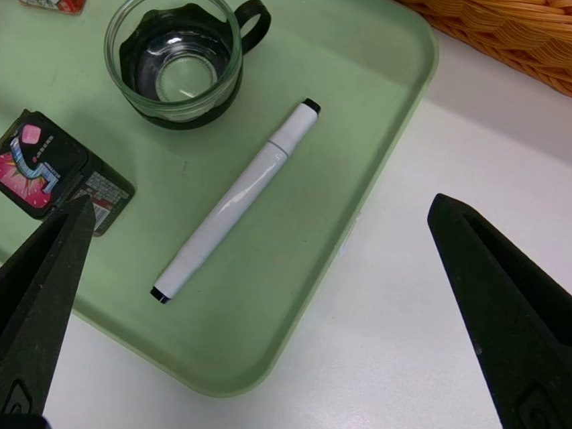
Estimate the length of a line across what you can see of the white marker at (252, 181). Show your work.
True size ~ 15.3 cm
Opposite edges: (157, 299), (315, 103)
Size in the image = sqrt((315 - 157)**2 + (299 - 103)**2) = 252 px
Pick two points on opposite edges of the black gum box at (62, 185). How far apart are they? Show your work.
True size ~ 7.9 cm
Opposite edges: (1, 137), (111, 223)
Size in the image = sqrt((111 - 1)**2 + (223 - 137)**2) = 140 px
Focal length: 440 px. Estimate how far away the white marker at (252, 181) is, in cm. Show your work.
Depth = focal length * true size / size in the image = 440 * 15.3 / 252 = 26.7 cm
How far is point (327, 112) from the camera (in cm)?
27.9
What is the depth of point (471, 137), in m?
0.272
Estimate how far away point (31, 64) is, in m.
0.300
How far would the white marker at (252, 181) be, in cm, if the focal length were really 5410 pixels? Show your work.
Depth = focal length * true size / size in the image = 5410 * 15.3 / 252 = 328.5 cm
